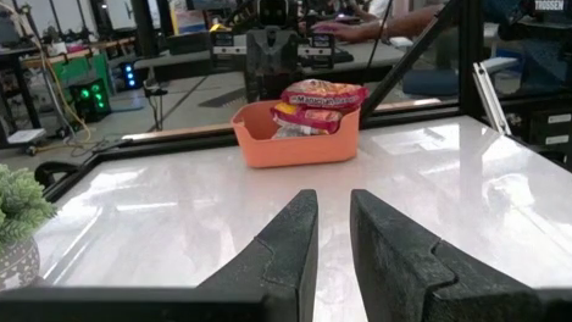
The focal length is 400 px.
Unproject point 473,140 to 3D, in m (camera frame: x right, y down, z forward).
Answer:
(0.305, -0.033, 0.628)

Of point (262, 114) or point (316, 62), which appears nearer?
point (316, 62)

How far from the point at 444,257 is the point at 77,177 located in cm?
73.8

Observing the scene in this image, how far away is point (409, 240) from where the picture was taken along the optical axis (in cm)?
7.5

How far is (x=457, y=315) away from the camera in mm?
50

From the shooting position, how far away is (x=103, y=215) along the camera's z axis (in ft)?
1.83

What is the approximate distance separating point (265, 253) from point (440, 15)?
29.23 inches

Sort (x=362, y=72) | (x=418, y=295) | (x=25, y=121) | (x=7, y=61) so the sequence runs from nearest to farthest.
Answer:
(x=418, y=295) < (x=362, y=72) < (x=7, y=61) < (x=25, y=121)

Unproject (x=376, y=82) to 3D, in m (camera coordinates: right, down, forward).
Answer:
(0.263, -0.229, 1.131)

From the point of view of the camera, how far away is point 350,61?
1.15 meters

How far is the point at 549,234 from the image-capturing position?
379 mm

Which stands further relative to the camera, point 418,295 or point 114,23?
point 114,23

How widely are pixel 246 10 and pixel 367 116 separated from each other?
303 mm

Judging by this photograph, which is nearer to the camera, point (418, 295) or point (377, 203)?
point (418, 295)

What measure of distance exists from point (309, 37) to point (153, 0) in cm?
80.7

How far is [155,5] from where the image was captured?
4.035 ft

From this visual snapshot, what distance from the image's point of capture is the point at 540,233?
0.38 m

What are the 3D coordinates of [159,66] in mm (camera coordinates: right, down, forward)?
(-365, -273, 1142)

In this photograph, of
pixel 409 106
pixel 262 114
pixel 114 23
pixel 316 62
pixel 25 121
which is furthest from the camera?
pixel 114 23

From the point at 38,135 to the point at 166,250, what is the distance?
4.38 m

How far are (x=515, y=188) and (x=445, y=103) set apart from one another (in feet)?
1.19

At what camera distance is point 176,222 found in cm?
51.2

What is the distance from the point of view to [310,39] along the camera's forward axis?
1.920ft
